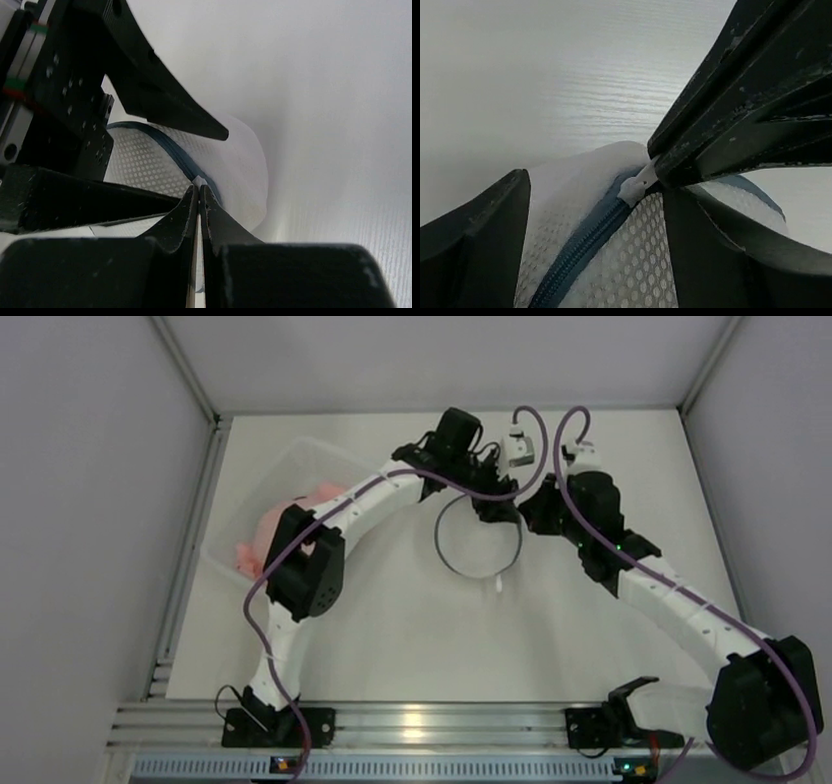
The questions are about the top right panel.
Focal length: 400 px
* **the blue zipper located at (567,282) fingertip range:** 4 cm
